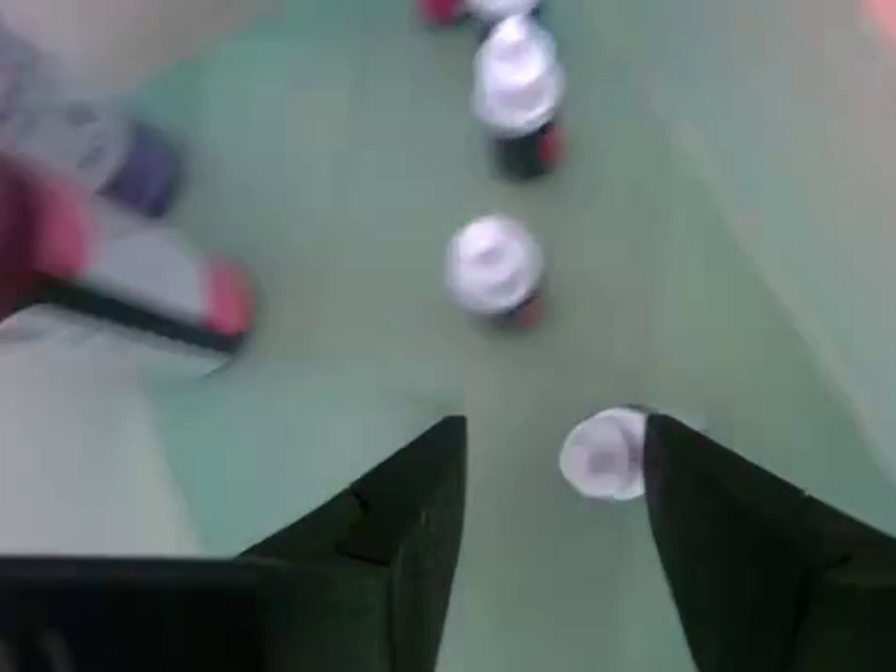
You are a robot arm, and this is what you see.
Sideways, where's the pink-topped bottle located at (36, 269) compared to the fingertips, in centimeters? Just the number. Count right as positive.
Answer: -8.8
